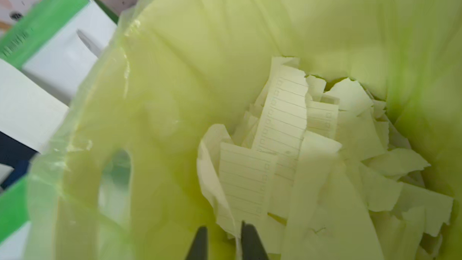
### Which direction and how far sideways to align the fingertips with the cream ruled takeout receipt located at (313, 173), in meters?
right by 0.082

### Tell me whether the back green bag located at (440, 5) is left or right of the end effector.
right

### how far ahead along the gripper direction is the cream ruled takeout receipt
Report lengths in meters. Leave out the unit.
0.125

### How far in the gripper's pointing direction does the back green bag lie beyond the fingertips, in meters? Leave out the unit.
0.087

